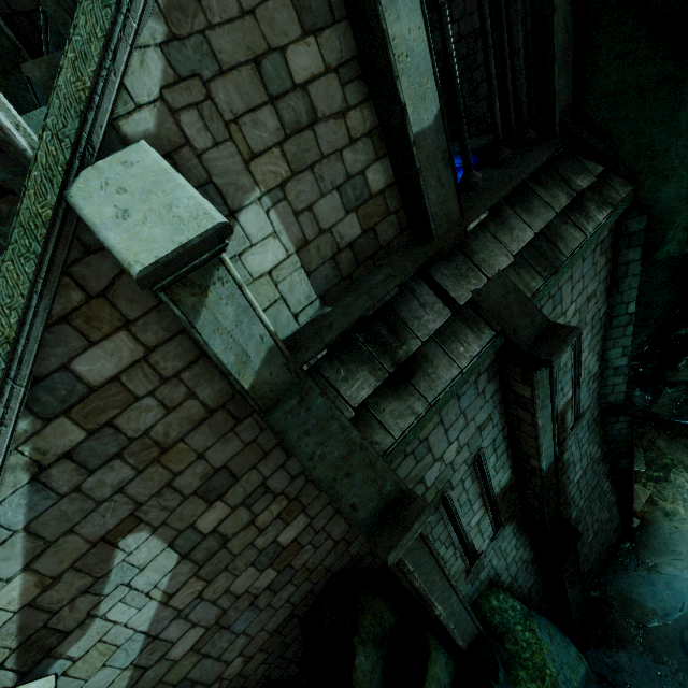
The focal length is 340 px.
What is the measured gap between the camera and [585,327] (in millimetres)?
7207

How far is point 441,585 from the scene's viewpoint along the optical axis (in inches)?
204

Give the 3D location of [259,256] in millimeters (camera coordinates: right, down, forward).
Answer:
(-901, -936, 3674)

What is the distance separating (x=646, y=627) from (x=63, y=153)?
1868 cm

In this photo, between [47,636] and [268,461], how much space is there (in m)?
2.68

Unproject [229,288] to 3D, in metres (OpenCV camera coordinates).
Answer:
(-1.05, -0.51, 3.15)

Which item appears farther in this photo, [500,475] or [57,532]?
[500,475]

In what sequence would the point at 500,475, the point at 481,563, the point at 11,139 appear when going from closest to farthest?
the point at 11,139 < the point at 500,475 < the point at 481,563

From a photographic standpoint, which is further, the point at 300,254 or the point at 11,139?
the point at 300,254

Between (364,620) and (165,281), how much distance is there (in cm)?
605

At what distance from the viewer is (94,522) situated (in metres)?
3.45

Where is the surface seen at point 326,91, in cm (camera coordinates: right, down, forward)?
(-19, -263, 359)

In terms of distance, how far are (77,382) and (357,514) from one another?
296cm

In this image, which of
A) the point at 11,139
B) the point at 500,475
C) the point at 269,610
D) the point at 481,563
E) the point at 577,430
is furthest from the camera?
the point at 577,430

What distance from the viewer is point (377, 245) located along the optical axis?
4.58m

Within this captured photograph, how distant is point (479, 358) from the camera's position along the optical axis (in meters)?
4.61

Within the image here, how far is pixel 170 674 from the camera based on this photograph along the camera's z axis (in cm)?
458

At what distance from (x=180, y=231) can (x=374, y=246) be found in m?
2.68

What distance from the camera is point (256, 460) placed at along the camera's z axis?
4410mm

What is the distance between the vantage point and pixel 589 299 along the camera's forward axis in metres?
6.89

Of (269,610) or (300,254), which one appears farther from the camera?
(269,610)

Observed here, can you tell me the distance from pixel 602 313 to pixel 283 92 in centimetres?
780

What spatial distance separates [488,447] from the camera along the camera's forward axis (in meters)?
6.07
